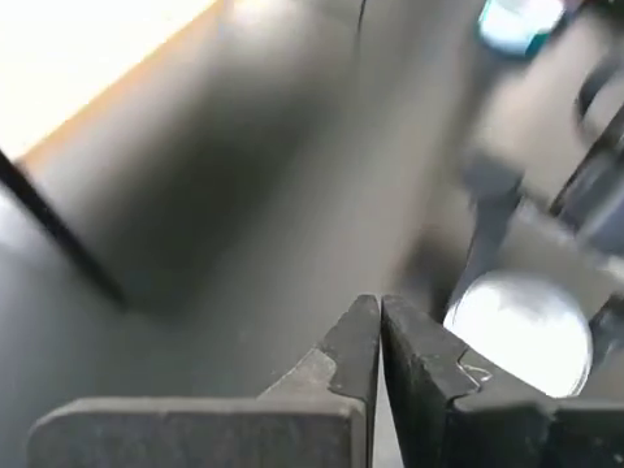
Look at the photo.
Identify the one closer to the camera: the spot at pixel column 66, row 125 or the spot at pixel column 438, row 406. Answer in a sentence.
The closer one is the spot at pixel column 438, row 406.
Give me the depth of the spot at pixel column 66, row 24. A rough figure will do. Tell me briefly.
18 in or so.
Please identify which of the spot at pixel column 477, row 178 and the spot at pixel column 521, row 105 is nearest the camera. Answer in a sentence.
The spot at pixel column 477, row 178 is nearer the lens.
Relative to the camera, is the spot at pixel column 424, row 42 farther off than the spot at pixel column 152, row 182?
yes
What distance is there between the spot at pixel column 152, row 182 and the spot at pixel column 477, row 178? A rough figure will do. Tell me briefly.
Around 10 in, point to point.
